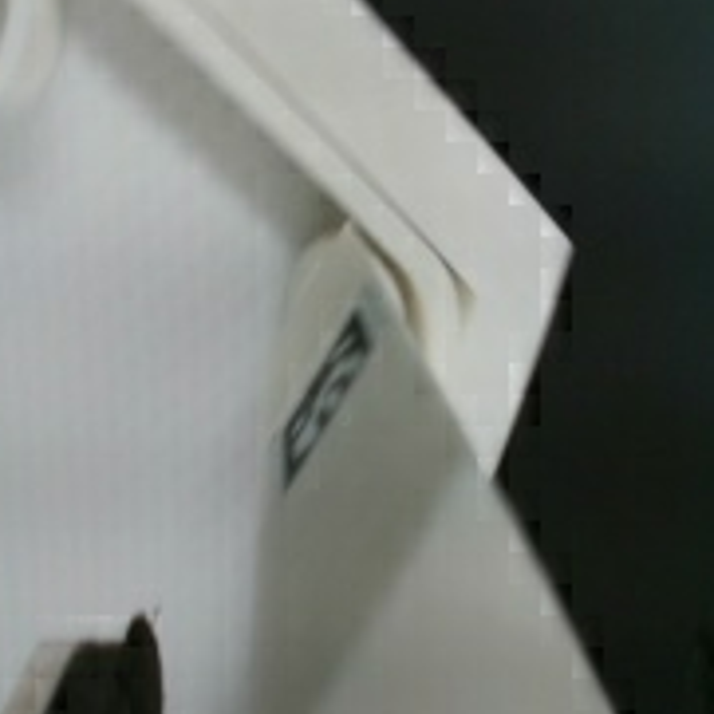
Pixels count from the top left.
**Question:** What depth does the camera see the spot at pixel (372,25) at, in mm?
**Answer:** 154 millimetres

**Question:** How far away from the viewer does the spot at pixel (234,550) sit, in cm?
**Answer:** 19.5 centimetres

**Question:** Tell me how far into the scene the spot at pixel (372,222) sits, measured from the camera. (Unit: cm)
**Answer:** 16.1 centimetres

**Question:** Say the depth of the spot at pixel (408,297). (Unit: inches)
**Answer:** 6.6 inches

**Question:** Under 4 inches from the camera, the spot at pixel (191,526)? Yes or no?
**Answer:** No

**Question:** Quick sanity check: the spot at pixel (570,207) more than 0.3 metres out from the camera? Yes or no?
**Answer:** No

